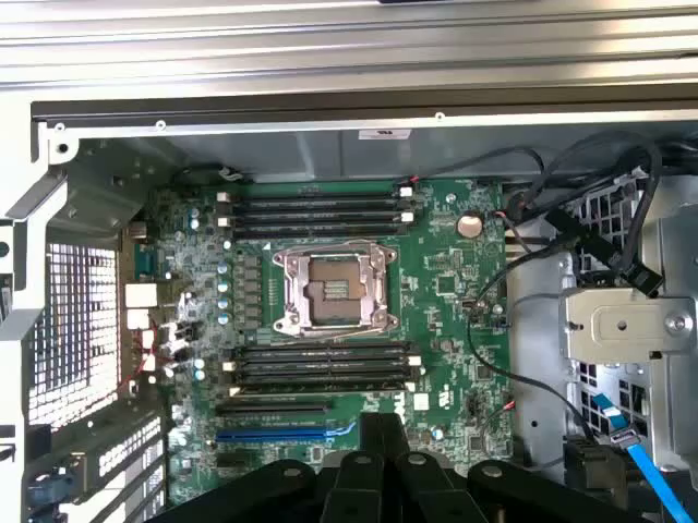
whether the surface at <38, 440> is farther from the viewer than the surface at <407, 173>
no
